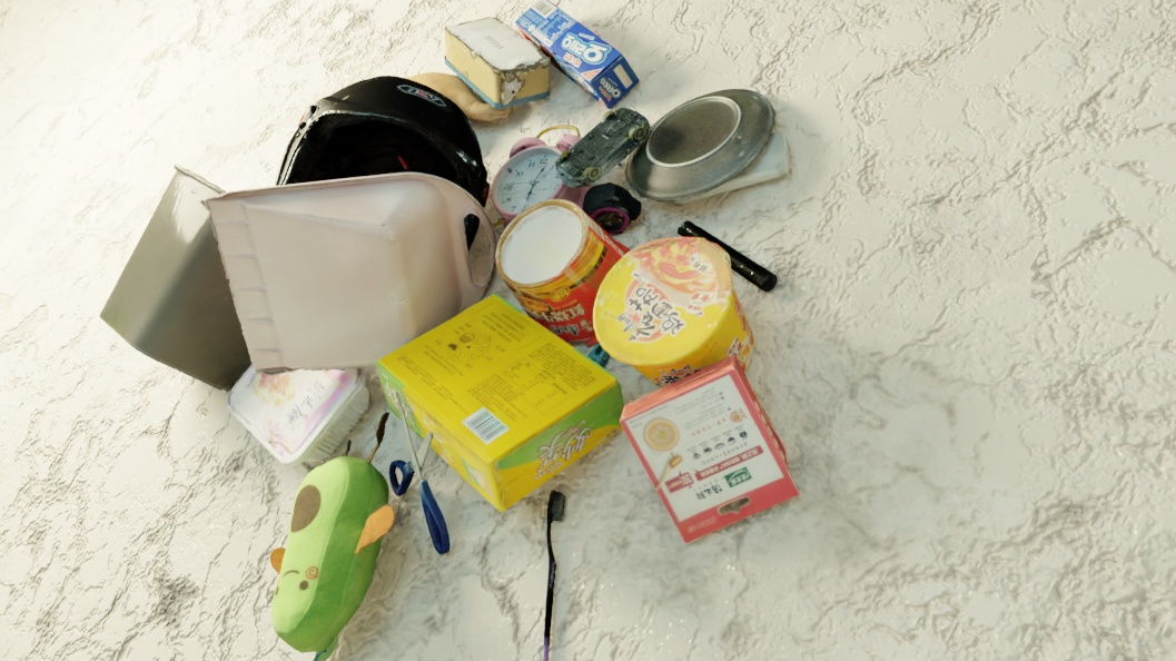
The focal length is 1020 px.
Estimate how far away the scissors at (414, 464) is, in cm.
102.0
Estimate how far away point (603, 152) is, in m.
1.125
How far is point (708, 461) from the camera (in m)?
0.877
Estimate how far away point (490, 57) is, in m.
1.325
